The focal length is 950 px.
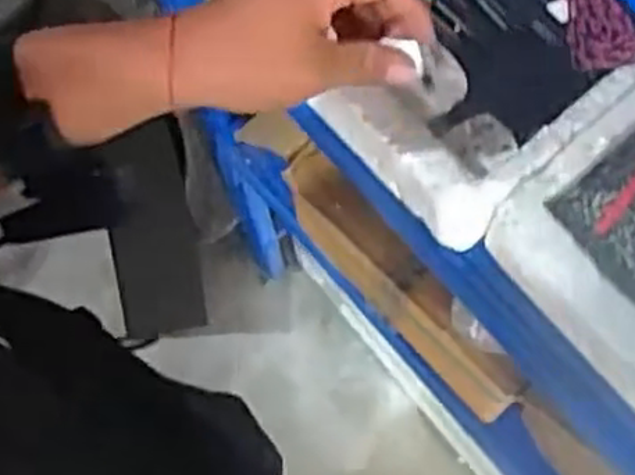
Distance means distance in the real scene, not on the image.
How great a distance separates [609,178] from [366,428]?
2.945ft

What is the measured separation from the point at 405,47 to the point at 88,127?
0.549 feet

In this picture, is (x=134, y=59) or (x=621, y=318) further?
(x=621, y=318)

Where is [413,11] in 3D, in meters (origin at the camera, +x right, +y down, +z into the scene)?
(0.050, -0.119, 0.493)

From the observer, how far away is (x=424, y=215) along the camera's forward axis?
0.615 meters

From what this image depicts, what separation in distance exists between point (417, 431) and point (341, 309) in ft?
0.701

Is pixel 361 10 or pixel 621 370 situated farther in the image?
pixel 621 370

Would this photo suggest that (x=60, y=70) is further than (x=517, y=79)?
No

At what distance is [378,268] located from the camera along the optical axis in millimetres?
852

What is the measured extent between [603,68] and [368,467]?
0.952 metres

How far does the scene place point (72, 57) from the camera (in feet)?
1.535

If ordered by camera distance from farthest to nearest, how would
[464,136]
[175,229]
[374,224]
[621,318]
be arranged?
[175,229]
[374,224]
[464,136]
[621,318]

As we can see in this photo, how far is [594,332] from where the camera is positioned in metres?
0.560

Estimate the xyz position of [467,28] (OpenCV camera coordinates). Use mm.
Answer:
(103, -143, 637)

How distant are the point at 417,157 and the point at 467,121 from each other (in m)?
0.056

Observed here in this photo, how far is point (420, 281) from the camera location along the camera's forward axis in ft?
2.648

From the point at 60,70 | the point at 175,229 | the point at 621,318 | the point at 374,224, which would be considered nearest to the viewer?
the point at 60,70

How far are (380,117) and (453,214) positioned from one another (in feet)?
0.251

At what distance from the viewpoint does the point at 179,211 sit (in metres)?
1.289

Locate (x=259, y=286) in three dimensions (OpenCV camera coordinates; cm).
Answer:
(-8.7, 7.5, 148.6)

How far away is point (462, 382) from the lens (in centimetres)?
87.9

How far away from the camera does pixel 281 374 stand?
1455 millimetres

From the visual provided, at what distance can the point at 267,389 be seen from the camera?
1.460 metres
